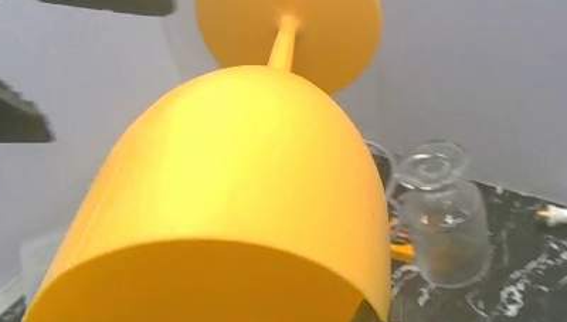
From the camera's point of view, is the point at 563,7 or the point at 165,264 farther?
the point at 563,7

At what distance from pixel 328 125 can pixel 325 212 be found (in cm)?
3.3

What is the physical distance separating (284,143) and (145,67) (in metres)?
0.955

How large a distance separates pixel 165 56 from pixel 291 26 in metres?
0.863

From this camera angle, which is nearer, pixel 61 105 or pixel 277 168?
pixel 277 168

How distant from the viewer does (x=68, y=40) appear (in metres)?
0.940

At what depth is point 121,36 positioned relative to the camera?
1006mm

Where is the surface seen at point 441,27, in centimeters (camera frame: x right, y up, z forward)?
(19.0, 16.0, 73.7)

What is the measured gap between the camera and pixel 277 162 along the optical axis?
131 mm

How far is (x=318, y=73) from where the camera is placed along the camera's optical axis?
0.868ft

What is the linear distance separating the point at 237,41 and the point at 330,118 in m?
0.117

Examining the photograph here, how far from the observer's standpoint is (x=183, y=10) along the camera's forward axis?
1.012 metres

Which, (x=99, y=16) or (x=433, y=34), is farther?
(x=99, y=16)

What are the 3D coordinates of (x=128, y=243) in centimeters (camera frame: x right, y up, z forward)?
(-2.6, -1.4, 11.2)

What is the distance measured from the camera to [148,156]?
0.450 feet

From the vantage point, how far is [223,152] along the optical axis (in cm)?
13.1

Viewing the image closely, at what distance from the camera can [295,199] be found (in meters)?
0.123

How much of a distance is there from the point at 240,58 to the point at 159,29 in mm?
829

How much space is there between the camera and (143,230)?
0.113m

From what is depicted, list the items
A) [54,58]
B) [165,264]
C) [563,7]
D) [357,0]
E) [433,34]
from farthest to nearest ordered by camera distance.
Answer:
[54,58], [433,34], [563,7], [357,0], [165,264]

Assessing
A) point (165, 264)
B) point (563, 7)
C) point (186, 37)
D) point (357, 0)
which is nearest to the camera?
point (165, 264)

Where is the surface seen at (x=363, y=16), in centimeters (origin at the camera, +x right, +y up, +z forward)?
(3.3, 5.7, 25.0)

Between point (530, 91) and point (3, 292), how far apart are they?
0.726 metres
